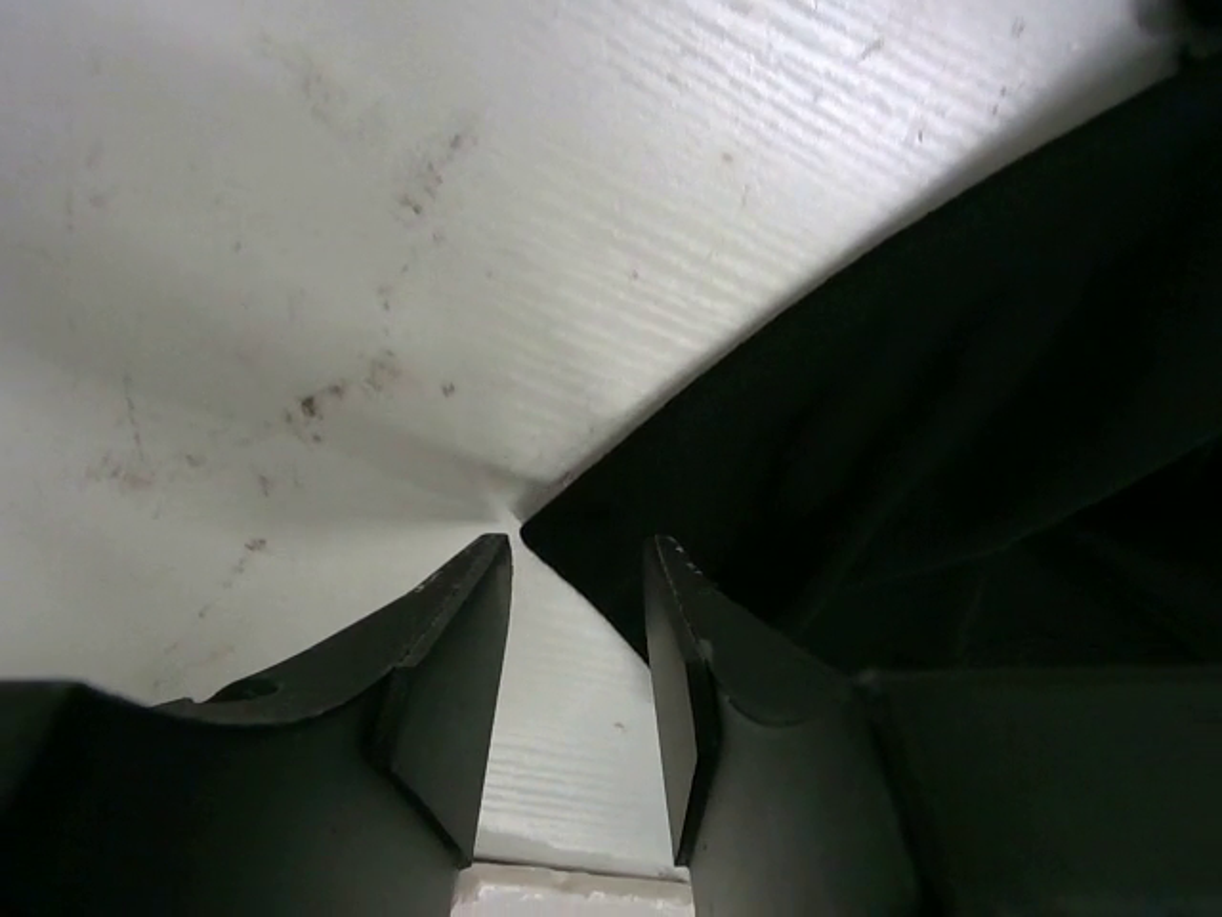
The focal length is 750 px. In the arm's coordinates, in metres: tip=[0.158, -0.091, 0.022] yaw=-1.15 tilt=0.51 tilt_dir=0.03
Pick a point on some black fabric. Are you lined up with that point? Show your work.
Black fabric: at (957, 463)
Spot straight below the gripper: (560, 517)
Error right in the image ≈ 0.090 m
Error up in the image ≈ 0.009 m
Image right, in the arm's axes = (cos(yaw), sin(yaw)) = (cos(-1.15), sin(-1.15)) = (0.408, -0.913)
Image up, in the arm's axes = (-sin(yaw), cos(yaw)) = (0.913, 0.408)
Move = error right × image right + error up × image up = 0.090 × (0.408, -0.913) + 0.009 × (0.913, 0.408) = (0.045, -0.078) m
Target = tip + move = (0.158, -0.091) + (0.045, -0.078) = (0.203, -0.169) m
Distance to move = √(0.045² + (-0.078)²) = 0.090 m
Lined up (within 0.02 m)? 0.090 ≥ 0.02, so no
